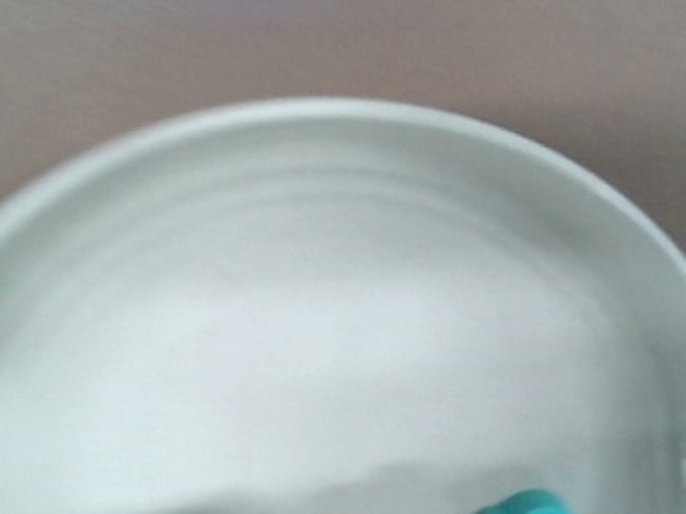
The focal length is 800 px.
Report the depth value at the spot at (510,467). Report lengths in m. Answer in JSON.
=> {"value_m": 0.189}
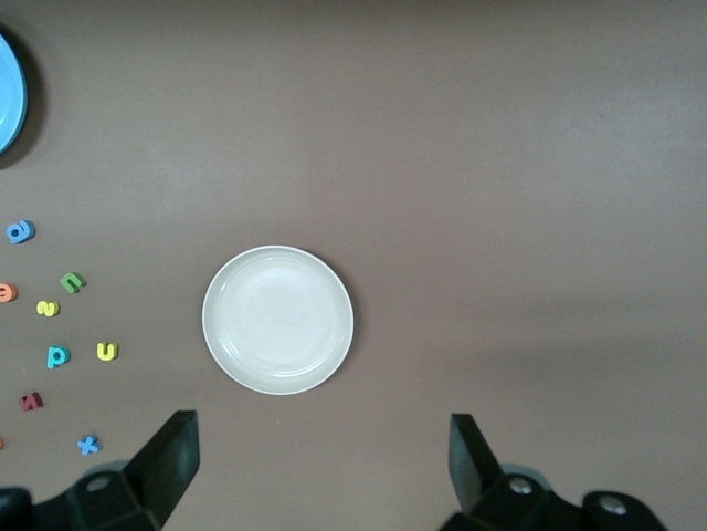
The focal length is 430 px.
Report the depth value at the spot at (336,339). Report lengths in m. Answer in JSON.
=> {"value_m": 0.566}
